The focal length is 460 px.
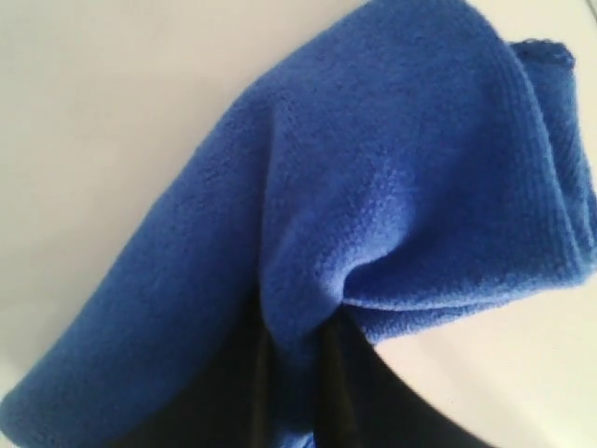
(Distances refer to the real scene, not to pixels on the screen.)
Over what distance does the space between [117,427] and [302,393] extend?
46mm

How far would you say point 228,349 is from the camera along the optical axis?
89mm

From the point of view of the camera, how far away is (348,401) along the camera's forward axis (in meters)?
0.073

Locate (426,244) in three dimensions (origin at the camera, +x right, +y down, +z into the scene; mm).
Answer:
(31, 9, 110)

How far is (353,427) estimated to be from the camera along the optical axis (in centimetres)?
6.6

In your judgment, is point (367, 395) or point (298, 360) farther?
point (298, 360)

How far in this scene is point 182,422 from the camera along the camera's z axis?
0.066 m

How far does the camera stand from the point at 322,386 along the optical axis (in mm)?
94

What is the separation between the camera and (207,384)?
7.8cm

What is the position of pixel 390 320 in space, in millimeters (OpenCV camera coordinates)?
(23, 29, 116)

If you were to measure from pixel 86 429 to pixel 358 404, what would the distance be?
2.77 inches

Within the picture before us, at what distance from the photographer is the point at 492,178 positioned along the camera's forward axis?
0.106 metres

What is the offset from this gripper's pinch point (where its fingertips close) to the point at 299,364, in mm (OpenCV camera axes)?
(1, 1, -25)

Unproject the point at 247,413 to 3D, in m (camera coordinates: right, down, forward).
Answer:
(-0.007, 0.031, 0.069)

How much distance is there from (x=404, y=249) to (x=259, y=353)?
0.141ft

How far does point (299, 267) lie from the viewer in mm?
95

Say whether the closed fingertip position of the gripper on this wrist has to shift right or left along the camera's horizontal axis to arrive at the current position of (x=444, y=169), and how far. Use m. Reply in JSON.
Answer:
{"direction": "right", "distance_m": 0.035}

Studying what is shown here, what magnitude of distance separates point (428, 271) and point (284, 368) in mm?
41

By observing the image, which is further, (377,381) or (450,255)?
(450,255)

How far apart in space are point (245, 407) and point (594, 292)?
0.521ft

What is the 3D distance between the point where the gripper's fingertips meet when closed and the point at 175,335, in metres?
0.030

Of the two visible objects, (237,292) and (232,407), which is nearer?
(232,407)

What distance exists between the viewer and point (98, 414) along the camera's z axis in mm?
107
